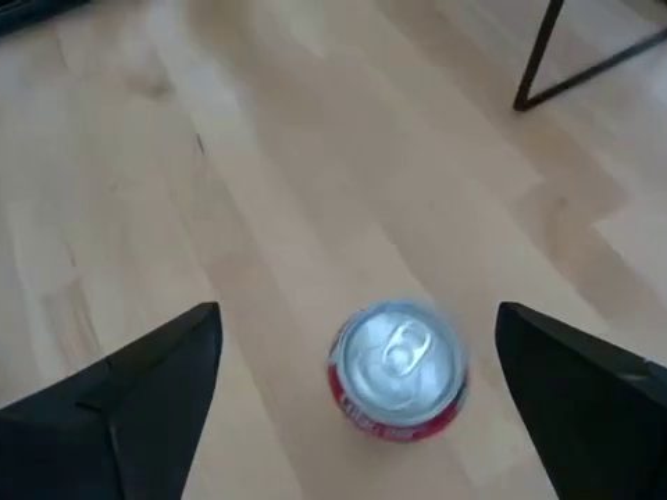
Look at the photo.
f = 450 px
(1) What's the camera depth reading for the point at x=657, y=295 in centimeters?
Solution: 32.7cm.
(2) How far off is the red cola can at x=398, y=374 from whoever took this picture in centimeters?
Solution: 19.1cm.
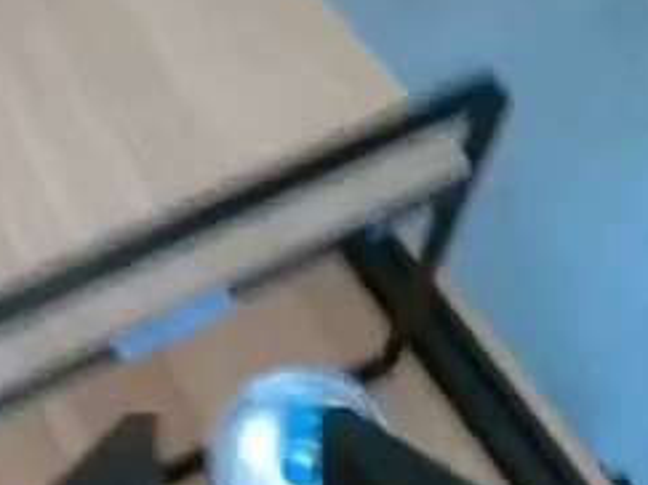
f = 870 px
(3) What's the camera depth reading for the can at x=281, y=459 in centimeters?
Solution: 23.5cm.
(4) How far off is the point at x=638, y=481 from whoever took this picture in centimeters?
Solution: 123.1cm.
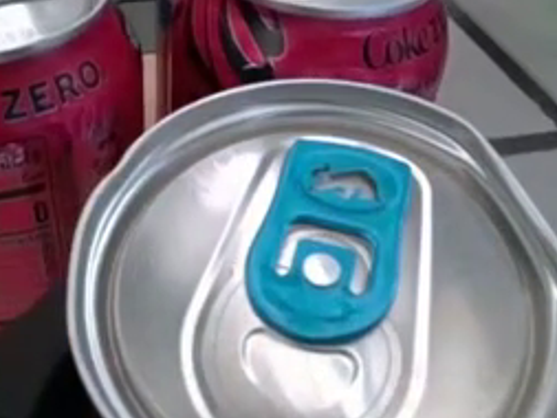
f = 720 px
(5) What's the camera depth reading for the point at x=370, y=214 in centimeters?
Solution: 8.9cm.
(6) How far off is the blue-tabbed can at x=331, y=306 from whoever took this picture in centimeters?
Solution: 8.1cm.
